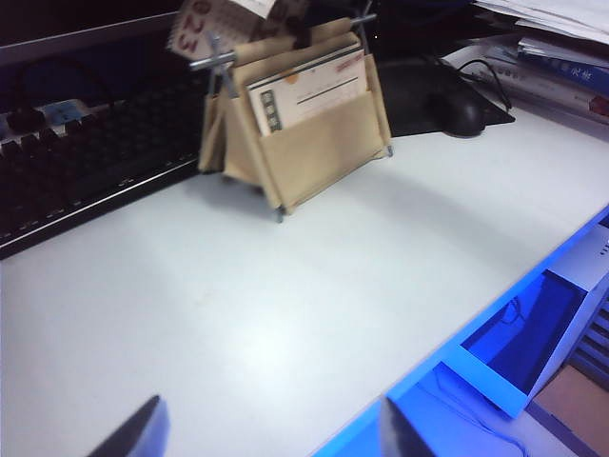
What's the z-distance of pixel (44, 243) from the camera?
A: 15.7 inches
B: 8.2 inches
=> A: 15.7 inches
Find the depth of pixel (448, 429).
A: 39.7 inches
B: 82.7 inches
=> A: 39.7 inches
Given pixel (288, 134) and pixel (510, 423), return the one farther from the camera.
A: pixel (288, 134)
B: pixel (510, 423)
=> B: pixel (510, 423)
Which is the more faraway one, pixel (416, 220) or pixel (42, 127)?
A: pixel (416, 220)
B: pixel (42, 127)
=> B: pixel (42, 127)
